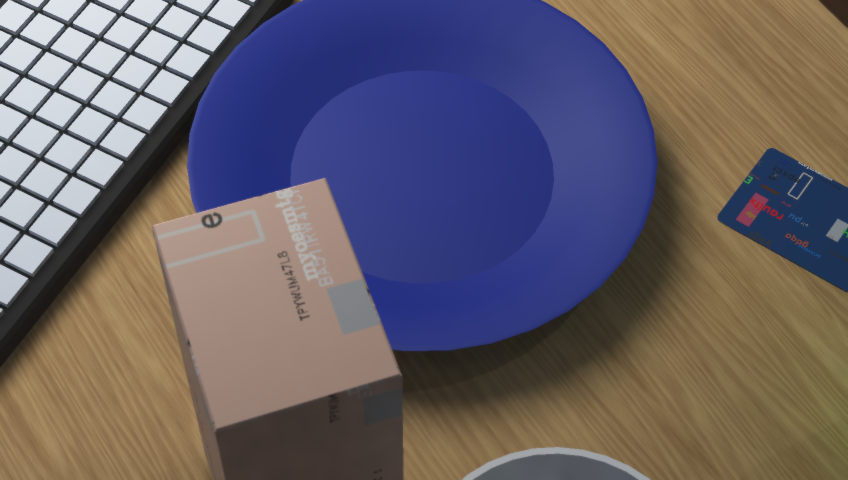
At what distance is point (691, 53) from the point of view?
85.7 centimetres

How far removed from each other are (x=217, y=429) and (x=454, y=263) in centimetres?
26.3

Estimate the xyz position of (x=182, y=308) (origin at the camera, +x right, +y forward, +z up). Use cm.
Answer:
(-8.2, 55.9, -2.3)

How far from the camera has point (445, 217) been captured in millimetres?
794

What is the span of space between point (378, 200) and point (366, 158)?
0.085ft

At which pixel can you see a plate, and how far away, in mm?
(440, 153), 815 mm

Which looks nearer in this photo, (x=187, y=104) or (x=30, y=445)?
(x=30, y=445)

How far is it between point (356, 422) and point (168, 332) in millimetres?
223

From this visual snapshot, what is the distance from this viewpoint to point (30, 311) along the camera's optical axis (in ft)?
2.473

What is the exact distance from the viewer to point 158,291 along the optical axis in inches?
30.50

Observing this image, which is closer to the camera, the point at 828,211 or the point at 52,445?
the point at 52,445

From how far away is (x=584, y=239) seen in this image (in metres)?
0.775

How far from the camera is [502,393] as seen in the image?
2.445 feet

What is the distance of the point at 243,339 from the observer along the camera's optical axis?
0.552m

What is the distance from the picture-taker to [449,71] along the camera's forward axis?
844 mm

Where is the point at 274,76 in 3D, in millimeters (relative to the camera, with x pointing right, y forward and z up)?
(-75, 828, 82)

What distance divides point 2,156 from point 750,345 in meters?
0.366
